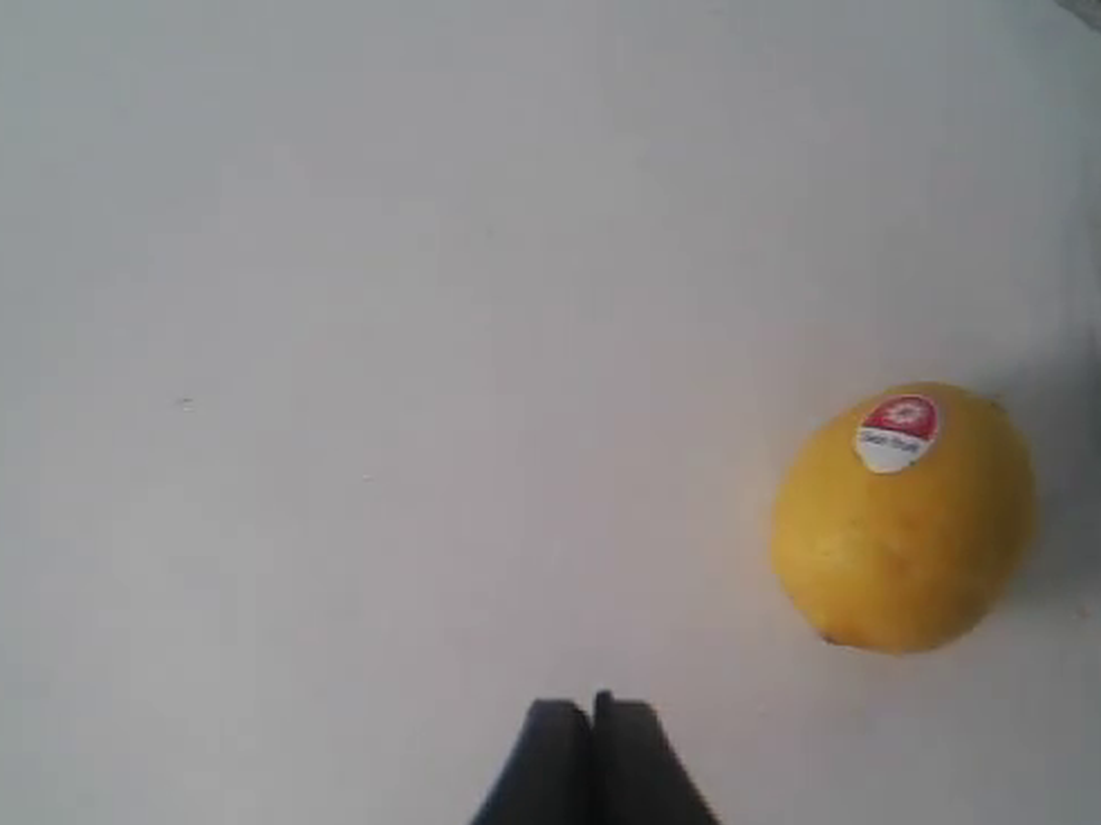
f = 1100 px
To fit around the yellow lemon, the fingers should spread 2.4 inches.
